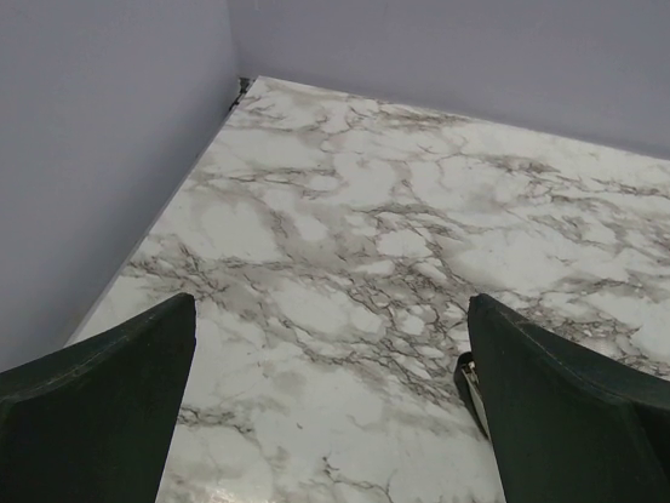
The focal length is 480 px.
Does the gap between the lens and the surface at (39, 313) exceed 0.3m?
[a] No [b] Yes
b

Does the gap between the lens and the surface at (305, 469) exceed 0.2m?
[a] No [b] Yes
b

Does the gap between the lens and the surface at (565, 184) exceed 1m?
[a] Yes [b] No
b

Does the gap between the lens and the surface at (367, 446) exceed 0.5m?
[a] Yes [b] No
b

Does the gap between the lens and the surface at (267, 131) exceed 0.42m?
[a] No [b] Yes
b

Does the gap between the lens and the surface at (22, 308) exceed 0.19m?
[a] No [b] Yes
b

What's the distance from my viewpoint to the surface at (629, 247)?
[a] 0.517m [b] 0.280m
a

